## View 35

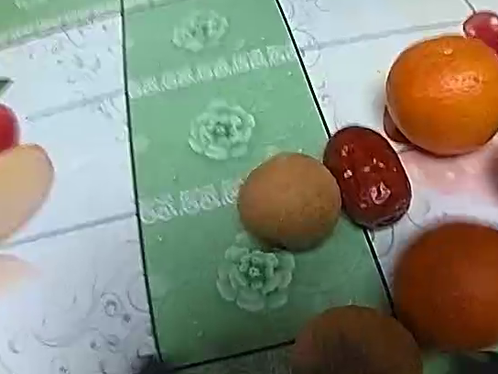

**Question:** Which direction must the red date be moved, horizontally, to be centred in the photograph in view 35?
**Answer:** left

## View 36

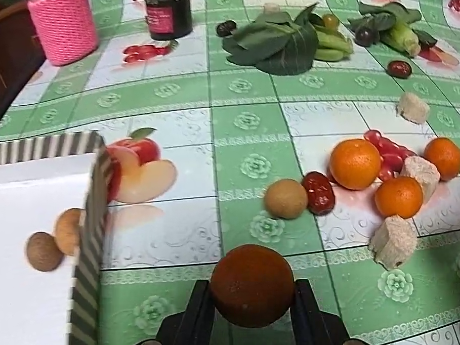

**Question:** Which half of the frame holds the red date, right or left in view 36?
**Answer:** right

